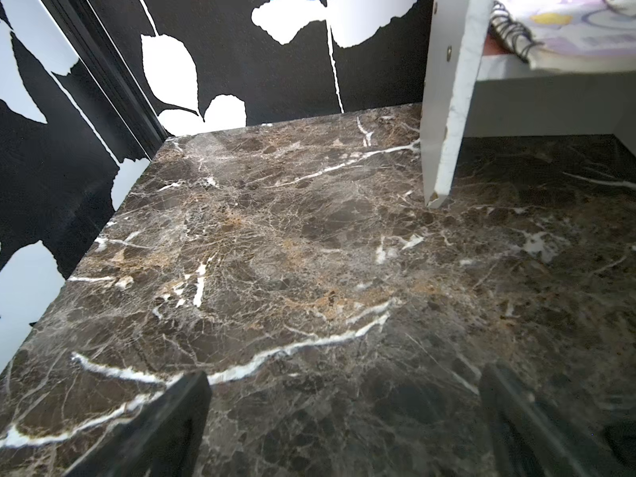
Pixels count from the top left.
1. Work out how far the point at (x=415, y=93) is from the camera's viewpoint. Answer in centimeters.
Approx. 37.7 cm.
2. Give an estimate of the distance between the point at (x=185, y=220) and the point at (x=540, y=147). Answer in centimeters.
Approx. 37.0 cm.
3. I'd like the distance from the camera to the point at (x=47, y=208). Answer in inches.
Approx. 12.0 in.
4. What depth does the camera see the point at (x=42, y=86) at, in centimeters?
Approx. 31.1 cm.
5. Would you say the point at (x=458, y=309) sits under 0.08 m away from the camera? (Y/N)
N.
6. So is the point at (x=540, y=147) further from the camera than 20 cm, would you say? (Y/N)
Y.
